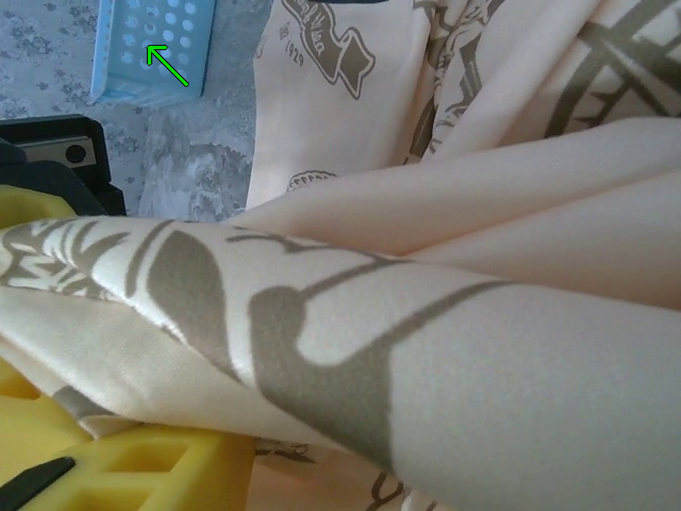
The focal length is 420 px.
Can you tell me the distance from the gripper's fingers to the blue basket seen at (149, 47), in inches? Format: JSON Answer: {"value_in": 15.1}
